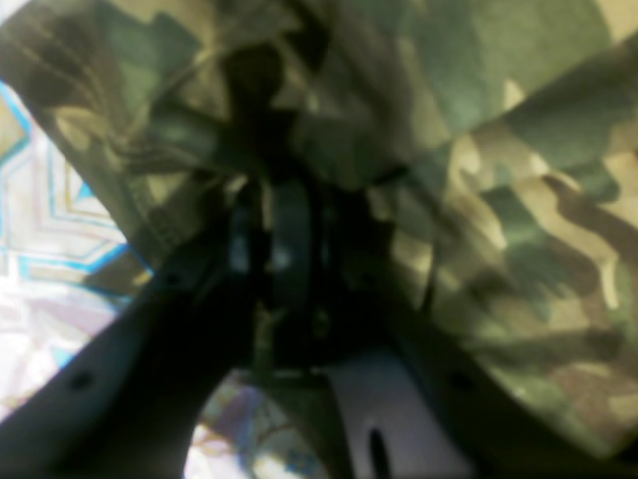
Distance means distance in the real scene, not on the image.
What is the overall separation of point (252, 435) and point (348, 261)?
78mm

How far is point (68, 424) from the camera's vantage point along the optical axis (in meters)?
0.06

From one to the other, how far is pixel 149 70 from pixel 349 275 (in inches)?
2.34

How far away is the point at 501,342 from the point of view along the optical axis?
0.374 ft

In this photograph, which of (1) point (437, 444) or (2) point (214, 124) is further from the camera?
(2) point (214, 124)

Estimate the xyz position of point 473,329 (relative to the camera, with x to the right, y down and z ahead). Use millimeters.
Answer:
(38, 22, 113)

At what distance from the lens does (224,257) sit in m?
0.09

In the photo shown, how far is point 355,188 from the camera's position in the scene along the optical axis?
101 mm

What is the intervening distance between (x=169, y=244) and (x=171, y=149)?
0.02 m

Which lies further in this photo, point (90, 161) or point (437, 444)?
point (90, 161)

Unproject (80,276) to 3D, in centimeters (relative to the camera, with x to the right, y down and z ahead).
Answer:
(-6.8, 1.0, 12.1)

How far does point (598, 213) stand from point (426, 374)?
0.06 meters

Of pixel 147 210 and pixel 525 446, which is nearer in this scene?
pixel 525 446

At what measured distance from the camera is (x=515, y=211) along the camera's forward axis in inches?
4.00

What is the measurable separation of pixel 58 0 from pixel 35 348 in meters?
0.10

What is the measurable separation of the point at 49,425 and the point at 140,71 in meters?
0.07

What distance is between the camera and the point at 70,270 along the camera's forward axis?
0.12 m

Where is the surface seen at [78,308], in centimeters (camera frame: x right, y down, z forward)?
(-7.1, 2.0, 12.5)

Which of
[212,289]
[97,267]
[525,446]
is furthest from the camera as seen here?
[97,267]

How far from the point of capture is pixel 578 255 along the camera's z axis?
0.10m

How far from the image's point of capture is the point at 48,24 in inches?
3.50

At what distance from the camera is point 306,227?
0.09 meters

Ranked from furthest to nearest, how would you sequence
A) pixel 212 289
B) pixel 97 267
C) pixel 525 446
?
pixel 97 267
pixel 212 289
pixel 525 446
